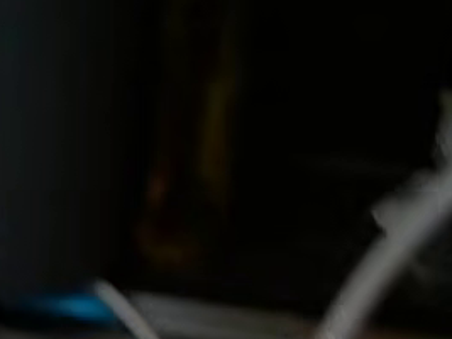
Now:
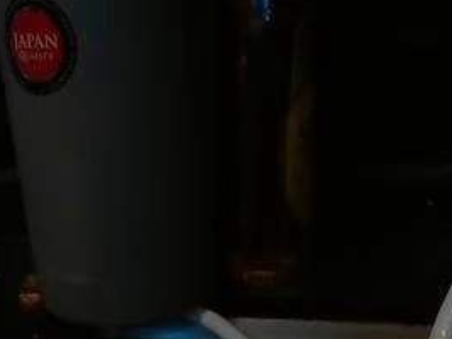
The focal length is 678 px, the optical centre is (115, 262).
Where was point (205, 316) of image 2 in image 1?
[102, 290]
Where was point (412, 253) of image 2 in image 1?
[323, 247]
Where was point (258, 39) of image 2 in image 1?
[189, 2]
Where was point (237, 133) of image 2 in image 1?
[157, 100]
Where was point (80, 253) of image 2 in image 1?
out of view
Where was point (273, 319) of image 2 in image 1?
[173, 301]
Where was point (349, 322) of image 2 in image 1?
[250, 312]
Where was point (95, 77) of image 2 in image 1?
[4, 18]
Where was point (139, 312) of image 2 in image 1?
[32, 280]
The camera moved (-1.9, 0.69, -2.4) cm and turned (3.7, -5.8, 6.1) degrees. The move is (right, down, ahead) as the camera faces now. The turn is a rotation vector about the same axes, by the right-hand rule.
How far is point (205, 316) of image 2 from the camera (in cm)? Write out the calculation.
In image 1: (102, 290)
Lens distortion: small
With the camera's turn undone = (102, 290) rotated by (-3.7, 5.8, -6.1) degrees = (176, 332)
Disparity in x = 176 - 205 = -29 px
Pixels from centre = 176 - 115 = 61 px
Depth = (focal length × move right - pixels from centre × move ahead) / disparity = (678 × (-1.9) - 61 × (-2.4)) / (-29) = (-1288.2 - (-146.4)) / (-29) = -1141.8 / (-29) = 39.4 cm
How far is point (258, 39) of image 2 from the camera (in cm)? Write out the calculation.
In image 1: (189, 2)
Lens distortion: small
With the camera's turn undone = (189, 2) rotated by (-3.7, 5.8, -6.1) degrees = (231, 38)
Disparity in x = 231 - 258 = -27 px
Pixels from centre = 231 - 115 = 116 px
Depth = (focal length × move right - pixels from centre × move ahead) / disparity = (678 × (-1.9) - 116 × (-2.4)) / (-27) = (-1288.2 - (-278.4)) / (-27) = -1009.8 / (-27) = 37.4 cm
